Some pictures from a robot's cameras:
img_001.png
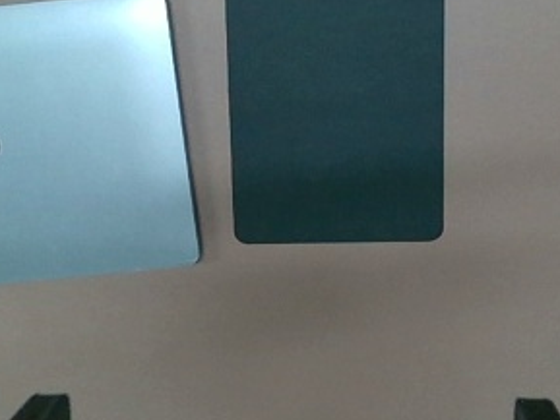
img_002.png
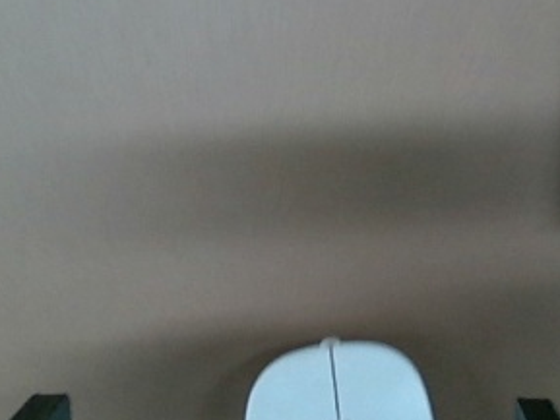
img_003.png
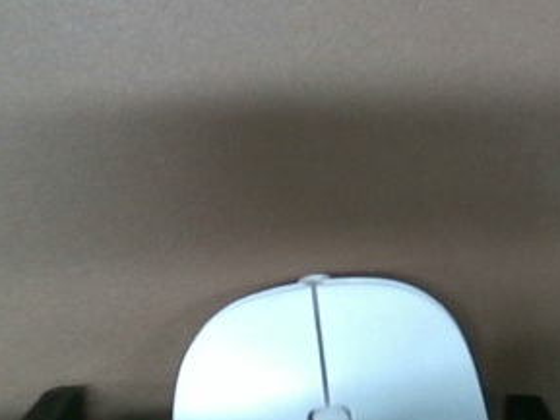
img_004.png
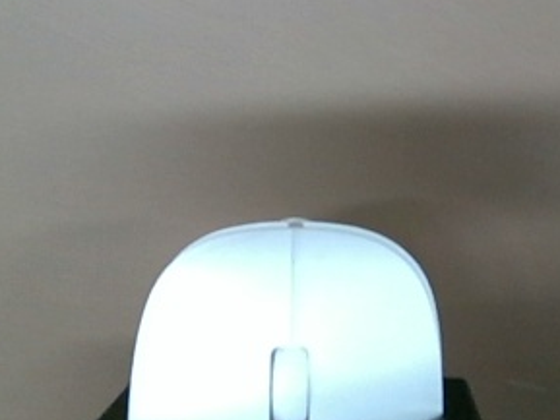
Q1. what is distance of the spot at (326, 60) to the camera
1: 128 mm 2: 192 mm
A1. 2: 192 mm

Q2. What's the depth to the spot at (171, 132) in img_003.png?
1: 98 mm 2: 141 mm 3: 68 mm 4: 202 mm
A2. 2: 141 mm

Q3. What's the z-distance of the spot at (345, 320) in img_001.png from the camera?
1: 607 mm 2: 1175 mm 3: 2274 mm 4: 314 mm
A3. 1: 607 mm

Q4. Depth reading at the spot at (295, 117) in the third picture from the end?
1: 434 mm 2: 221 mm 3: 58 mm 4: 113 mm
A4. 2: 221 mm

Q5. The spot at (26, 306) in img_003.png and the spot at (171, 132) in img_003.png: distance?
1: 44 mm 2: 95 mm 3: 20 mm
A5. 1: 44 mm

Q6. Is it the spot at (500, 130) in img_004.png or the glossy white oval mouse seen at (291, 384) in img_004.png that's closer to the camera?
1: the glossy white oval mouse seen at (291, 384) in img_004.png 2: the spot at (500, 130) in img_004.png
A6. 1: the glossy white oval mouse seen at (291, 384) in img_004.png

